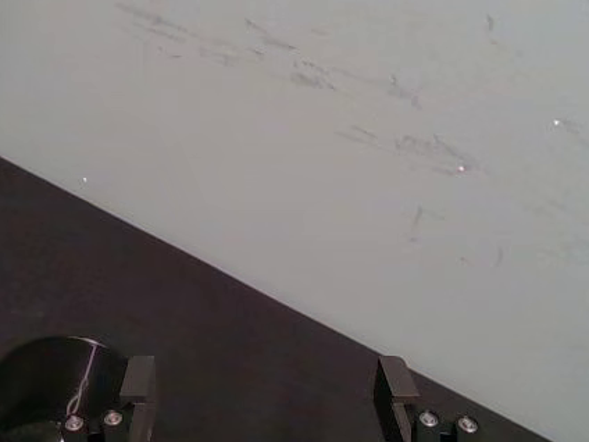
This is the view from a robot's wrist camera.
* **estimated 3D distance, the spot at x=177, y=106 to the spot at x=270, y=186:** 94 millimeters.
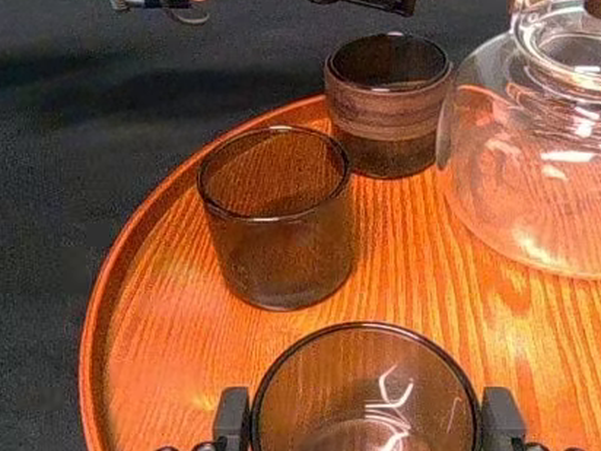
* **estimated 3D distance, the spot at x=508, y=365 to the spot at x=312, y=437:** 91 millimeters.
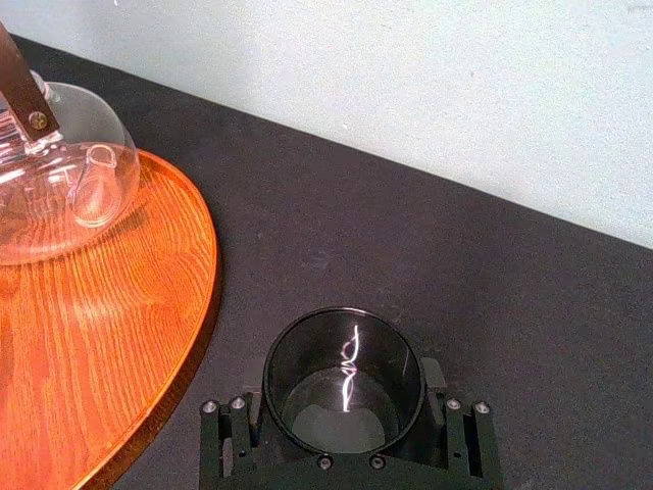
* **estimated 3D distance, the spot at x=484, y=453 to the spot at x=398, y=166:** 257 millimeters.
